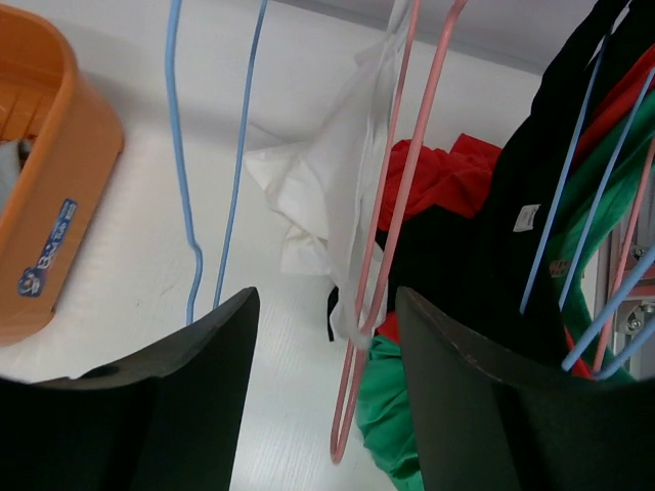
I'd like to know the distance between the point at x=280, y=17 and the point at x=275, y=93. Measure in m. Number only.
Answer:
0.131
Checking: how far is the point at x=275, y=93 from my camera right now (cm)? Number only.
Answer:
59.2
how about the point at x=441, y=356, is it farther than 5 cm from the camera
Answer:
yes
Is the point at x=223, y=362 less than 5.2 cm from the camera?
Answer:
no
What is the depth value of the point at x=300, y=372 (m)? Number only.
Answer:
0.520
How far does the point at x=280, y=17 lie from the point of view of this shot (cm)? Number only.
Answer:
61.6
